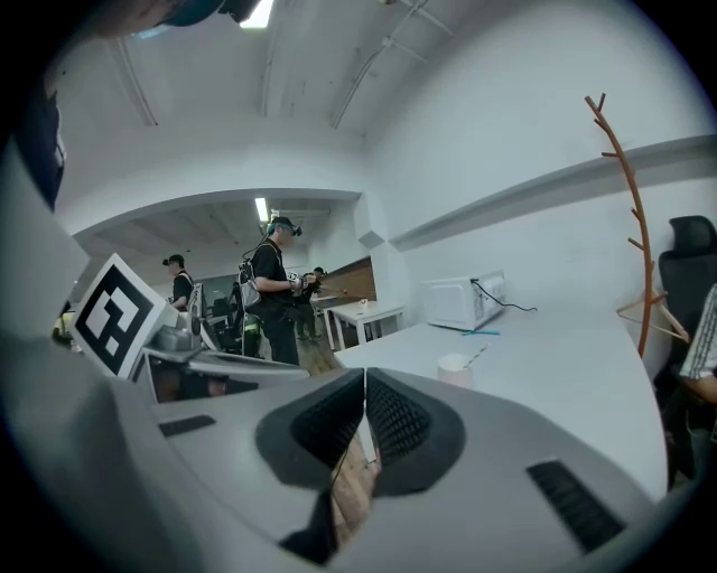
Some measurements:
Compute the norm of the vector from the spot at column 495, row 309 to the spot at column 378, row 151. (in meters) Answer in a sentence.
The vector from the spot at column 495, row 309 to the spot at column 378, row 151 has a length of 2.073 meters.
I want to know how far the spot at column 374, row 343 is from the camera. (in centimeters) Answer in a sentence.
The distance from the camera to the spot at column 374, row 343 is 80.6 centimeters.
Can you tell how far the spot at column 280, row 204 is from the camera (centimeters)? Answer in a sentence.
Seen from the camera, the spot at column 280, row 204 lies at a depth of 355.5 centimeters.
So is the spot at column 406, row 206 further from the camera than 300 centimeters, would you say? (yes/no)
no
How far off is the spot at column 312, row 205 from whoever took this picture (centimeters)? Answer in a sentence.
The camera is separated from the spot at column 312, row 205 by 377.2 centimeters.
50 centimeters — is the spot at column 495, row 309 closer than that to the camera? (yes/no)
no
